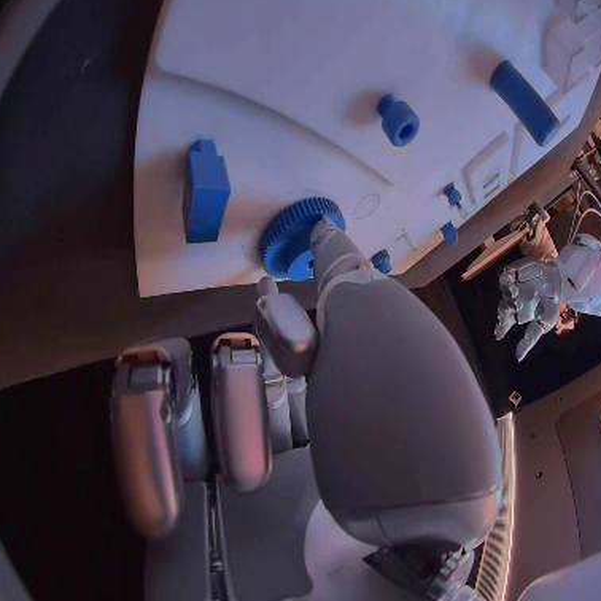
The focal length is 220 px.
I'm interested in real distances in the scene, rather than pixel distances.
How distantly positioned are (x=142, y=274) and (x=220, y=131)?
0.277ft

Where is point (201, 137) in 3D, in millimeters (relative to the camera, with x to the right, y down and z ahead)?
(-39, -50, 70)

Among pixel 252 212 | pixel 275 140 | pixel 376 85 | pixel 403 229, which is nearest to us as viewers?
pixel 376 85

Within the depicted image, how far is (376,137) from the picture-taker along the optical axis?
8.8cm

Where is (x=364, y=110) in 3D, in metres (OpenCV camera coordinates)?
(0.025, -0.064, 0.074)

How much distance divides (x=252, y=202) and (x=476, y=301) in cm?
309.2

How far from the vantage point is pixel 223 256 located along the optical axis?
5.37 inches

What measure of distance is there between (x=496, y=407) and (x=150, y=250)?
3.196 meters

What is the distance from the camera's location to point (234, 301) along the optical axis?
0.195 meters

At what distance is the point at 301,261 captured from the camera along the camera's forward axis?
141 millimetres

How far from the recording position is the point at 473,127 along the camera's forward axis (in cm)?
10.3

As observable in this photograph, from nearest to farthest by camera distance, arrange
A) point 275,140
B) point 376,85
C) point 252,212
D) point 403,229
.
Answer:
point 376,85 → point 275,140 → point 252,212 → point 403,229

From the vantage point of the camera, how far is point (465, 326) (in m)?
2.209

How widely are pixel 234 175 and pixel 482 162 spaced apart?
204 millimetres

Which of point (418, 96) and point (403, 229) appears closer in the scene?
point (418, 96)

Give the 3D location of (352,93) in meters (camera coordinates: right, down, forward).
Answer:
(0.018, -0.064, 0.066)

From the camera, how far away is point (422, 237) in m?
0.255

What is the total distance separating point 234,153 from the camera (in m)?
0.082

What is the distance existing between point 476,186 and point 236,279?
9.80 inches

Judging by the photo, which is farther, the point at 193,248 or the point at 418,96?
the point at 193,248

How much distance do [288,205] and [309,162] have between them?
26 mm

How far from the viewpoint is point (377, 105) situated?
74mm
